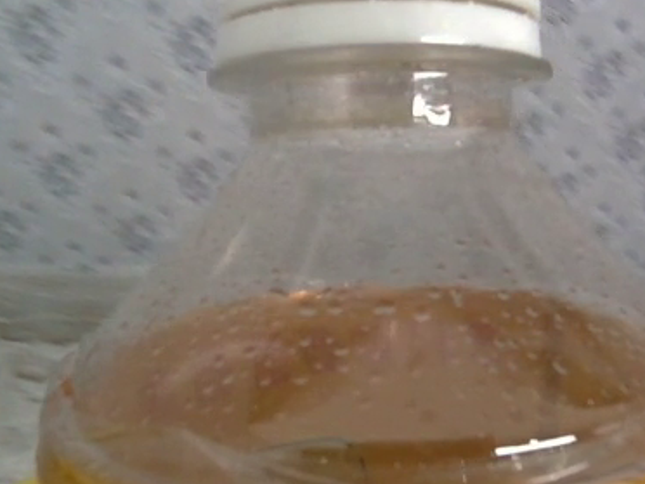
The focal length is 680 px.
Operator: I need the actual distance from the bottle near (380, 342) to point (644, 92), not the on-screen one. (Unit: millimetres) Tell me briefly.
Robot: The bottle near (380, 342) and point (644, 92) are 616 millimetres apart.
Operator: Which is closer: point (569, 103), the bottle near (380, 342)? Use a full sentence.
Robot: Looking at point (569, 103) and the bottle near (380, 342), what sits nearer the lens is the bottle near (380, 342).
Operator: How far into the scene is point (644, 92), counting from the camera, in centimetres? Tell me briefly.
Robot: Along the camera's viewing axis, point (644, 92) is 59.0 centimetres out.
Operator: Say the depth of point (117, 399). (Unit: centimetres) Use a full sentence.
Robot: The estimated depth of point (117, 399) from the camera is 6.7 centimetres.
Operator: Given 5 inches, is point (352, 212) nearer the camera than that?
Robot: yes
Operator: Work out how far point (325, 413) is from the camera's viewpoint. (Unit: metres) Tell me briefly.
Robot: Measured from the camera, point (325, 413) is 0.059 metres away.
